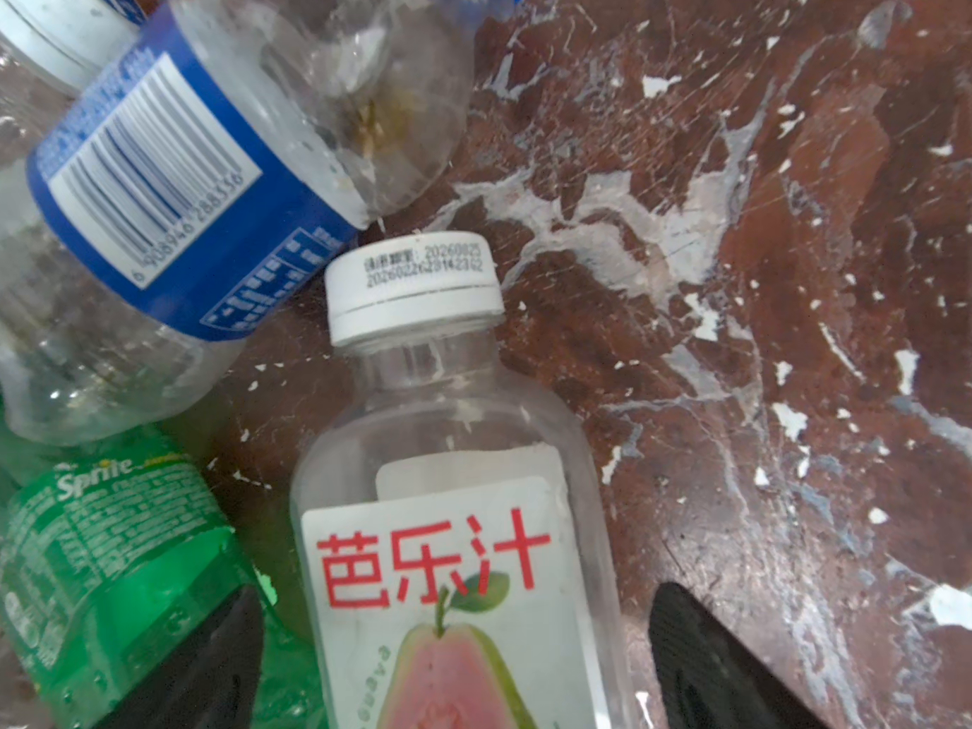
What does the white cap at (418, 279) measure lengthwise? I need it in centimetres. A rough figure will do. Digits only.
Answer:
4
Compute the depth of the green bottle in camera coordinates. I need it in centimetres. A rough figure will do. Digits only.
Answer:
11
